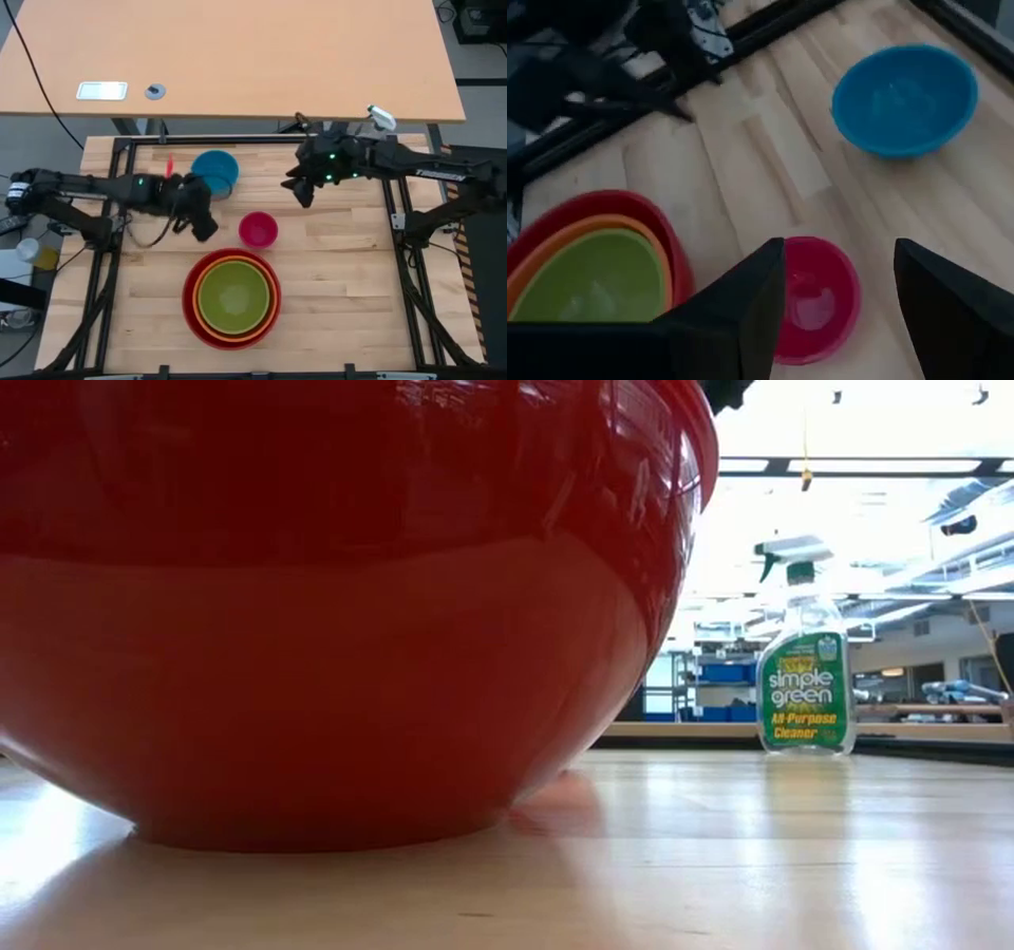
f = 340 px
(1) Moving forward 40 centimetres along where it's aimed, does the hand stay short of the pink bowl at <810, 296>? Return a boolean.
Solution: false
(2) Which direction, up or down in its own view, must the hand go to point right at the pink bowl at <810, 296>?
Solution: down
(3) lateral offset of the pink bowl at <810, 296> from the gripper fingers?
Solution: 0.5 centimetres left
